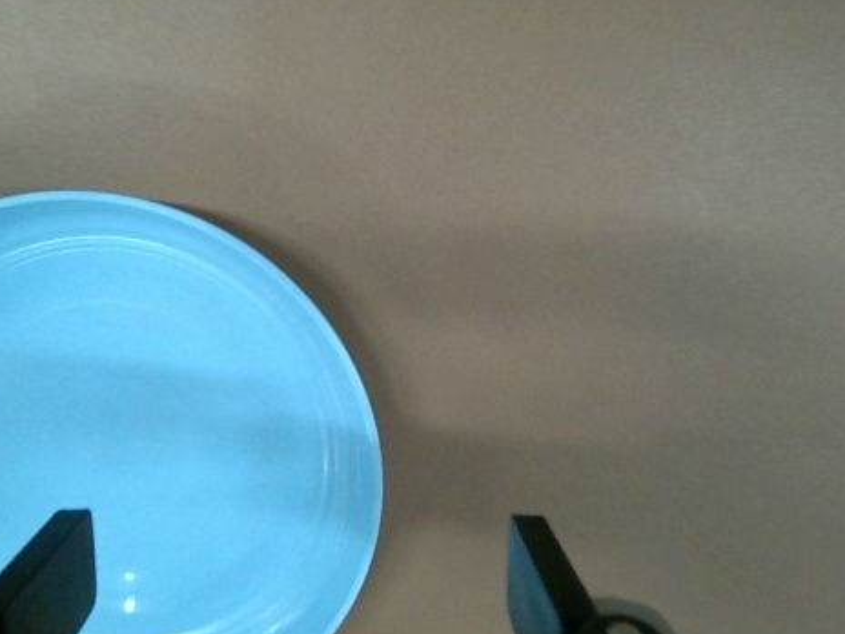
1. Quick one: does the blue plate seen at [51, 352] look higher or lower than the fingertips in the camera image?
higher
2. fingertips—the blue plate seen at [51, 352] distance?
13.4 centimeters
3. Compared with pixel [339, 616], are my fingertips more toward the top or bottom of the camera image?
top
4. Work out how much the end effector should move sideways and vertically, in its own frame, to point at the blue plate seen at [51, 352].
9.6 centimeters left, 2.2 centimeters up
